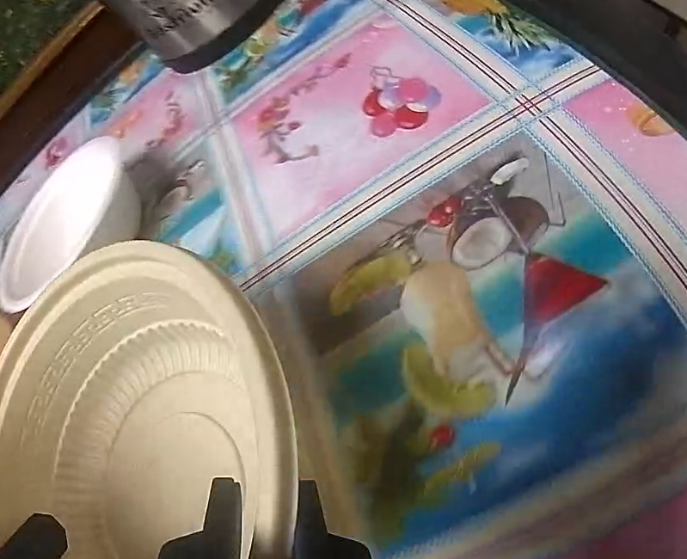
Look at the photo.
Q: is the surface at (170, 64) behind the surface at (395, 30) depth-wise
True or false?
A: true
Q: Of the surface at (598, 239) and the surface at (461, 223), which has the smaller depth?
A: the surface at (598, 239)
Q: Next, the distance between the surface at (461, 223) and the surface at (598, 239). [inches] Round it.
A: roughly 2 inches
